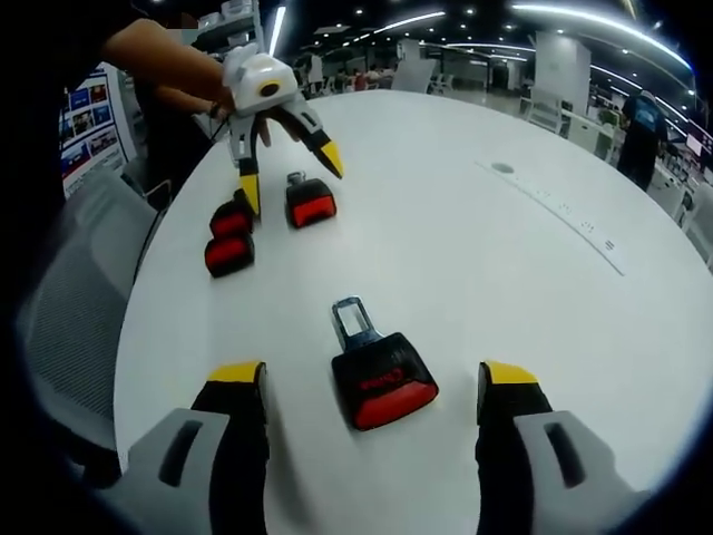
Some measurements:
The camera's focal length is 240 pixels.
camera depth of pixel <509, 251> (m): 0.201
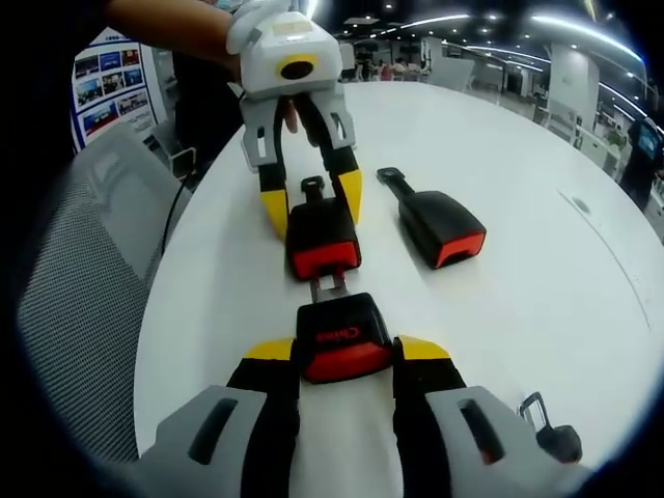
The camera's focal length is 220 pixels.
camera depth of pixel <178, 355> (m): 0.121
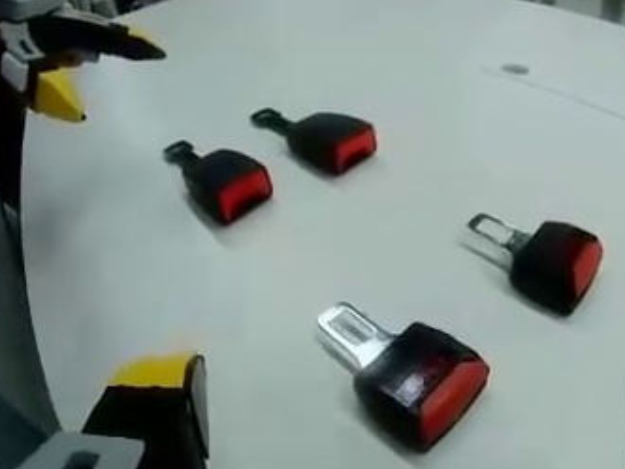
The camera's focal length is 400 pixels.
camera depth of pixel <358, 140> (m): 0.338
